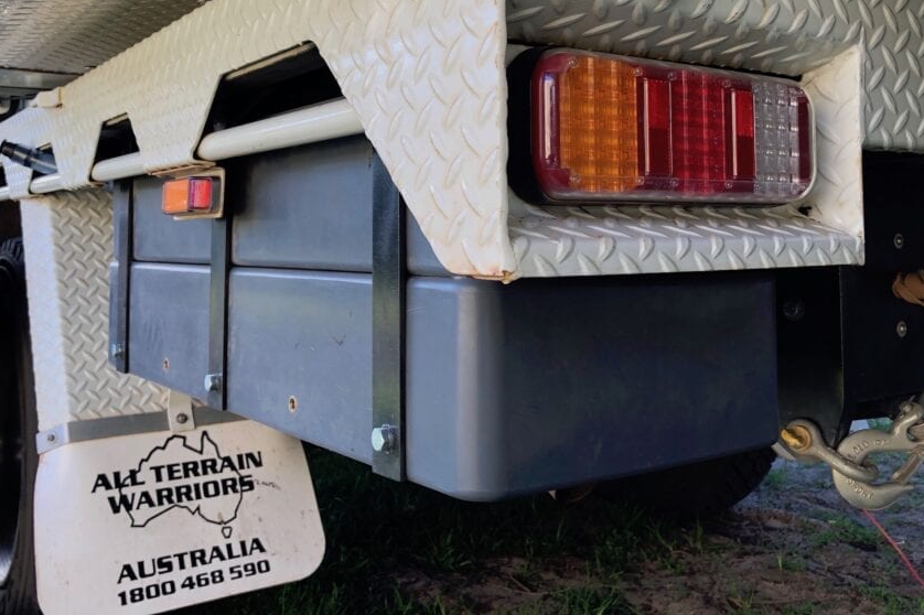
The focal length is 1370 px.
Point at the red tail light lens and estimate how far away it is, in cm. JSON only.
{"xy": [668, 132], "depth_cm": 107.3}
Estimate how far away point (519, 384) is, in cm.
100.4
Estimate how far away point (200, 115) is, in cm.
140.3
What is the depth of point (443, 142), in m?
1.023
